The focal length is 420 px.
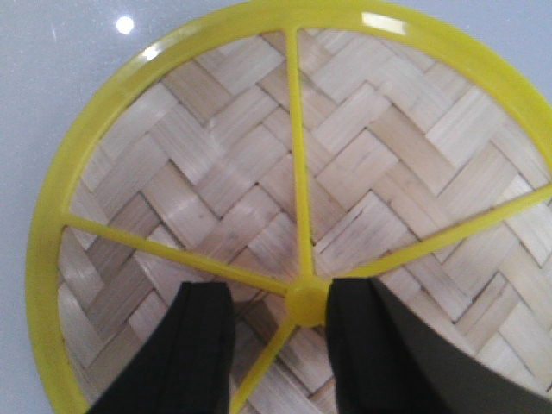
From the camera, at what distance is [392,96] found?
0.151 meters

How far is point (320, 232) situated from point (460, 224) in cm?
4.7

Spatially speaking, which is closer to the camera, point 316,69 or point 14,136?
point 316,69

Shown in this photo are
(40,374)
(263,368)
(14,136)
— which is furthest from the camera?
(14,136)

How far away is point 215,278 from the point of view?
0.142 metres

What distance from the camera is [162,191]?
0.151 meters

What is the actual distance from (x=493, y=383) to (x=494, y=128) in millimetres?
107

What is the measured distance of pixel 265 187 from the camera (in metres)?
0.144

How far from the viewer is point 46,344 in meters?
0.160

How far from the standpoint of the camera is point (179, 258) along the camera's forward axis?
14.6 cm

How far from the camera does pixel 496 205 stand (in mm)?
146

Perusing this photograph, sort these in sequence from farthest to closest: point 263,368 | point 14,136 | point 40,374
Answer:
point 14,136
point 40,374
point 263,368

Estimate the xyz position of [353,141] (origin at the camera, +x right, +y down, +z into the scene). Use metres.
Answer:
(0.028, -0.019, 0.147)

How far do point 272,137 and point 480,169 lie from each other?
73 millimetres

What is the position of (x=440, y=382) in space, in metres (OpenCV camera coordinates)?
(0.028, 0.031, 0.071)

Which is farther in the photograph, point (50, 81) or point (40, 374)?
point (50, 81)

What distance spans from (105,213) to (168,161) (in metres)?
0.030

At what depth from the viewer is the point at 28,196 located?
0.184 meters

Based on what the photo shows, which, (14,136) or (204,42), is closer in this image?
(204,42)

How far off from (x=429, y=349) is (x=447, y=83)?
10.6cm

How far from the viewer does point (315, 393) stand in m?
0.138

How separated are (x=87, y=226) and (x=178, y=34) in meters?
0.080

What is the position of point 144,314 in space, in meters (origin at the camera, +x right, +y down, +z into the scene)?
(-0.045, 0.041, 0.149)
